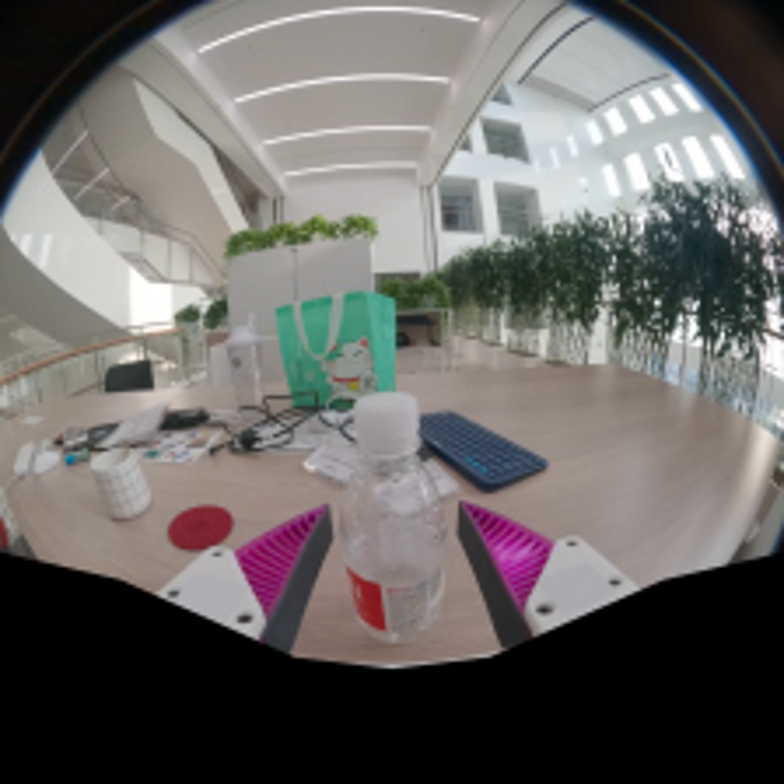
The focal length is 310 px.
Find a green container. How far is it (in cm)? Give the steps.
Pixel: (341, 348)
Edge pixels: (331, 299), (351, 395)
Apparent size = √((351 - 331)² + (395 - 299)²) = 98 px
Real size ≈ 21.2 cm
Distance = focal length · real size / apparent size = 310 · 21.2 / 98 = 67.1 cm
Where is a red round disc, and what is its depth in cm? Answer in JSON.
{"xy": [201, 526], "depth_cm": 27.2}
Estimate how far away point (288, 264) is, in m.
2.747
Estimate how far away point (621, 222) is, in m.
1.608
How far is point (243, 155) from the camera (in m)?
4.211
